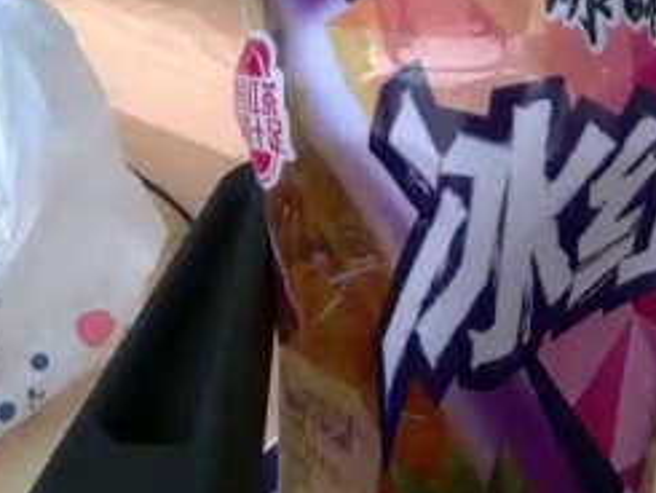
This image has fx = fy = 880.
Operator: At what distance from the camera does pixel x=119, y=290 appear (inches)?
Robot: 15.0 inches
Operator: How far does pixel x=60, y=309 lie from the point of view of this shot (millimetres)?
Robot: 355 millimetres
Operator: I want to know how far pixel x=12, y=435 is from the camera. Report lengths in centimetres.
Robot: 34.7 centimetres
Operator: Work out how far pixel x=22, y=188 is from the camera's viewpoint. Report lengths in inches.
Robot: 11.7 inches
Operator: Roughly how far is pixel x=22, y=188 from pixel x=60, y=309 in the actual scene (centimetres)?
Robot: 7.2 centimetres
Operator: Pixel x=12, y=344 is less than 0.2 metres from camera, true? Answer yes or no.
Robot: no
